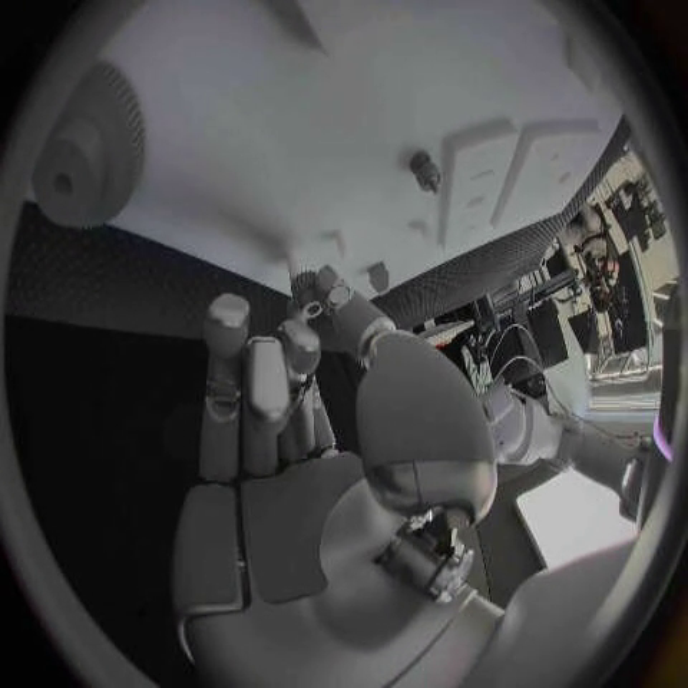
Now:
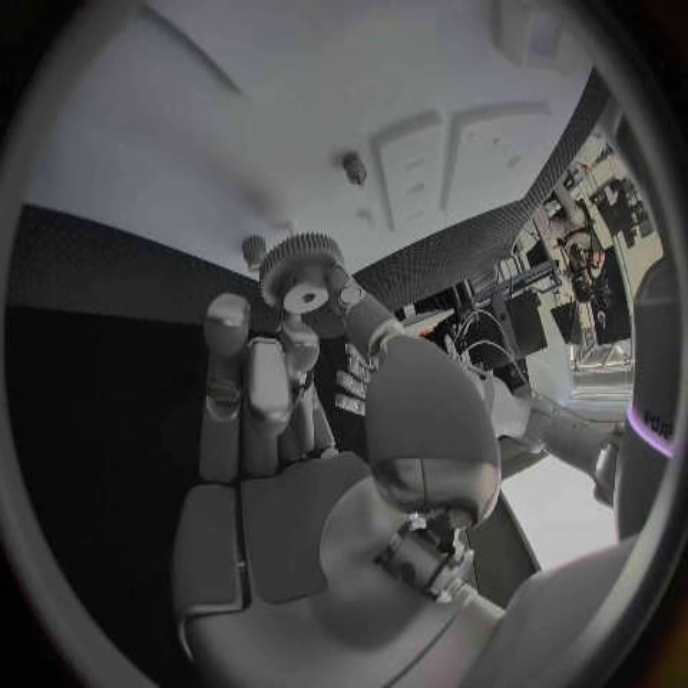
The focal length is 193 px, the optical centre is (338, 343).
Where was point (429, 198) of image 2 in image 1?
[484, 212]
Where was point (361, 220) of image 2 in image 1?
[415, 232]
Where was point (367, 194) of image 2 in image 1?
[427, 203]
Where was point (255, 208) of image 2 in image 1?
[301, 210]
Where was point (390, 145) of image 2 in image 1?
[465, 151]
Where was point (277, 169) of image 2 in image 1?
[335, 162]
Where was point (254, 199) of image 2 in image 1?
[301, 199]
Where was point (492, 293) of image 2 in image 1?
[513, 304]
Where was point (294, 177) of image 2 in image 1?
[354, 174]
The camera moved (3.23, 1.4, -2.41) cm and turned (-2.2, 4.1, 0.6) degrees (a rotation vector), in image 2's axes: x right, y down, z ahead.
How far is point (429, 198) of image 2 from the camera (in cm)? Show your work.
Match in image 1: (484, 212)
Lens distortion: too large to triangulate
Depth ≈ 16.3 cm
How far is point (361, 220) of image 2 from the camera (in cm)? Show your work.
Match in image 1: (415, 232)
Lens distortion: too large to triangulate
Depth ≈ 18.1 cm
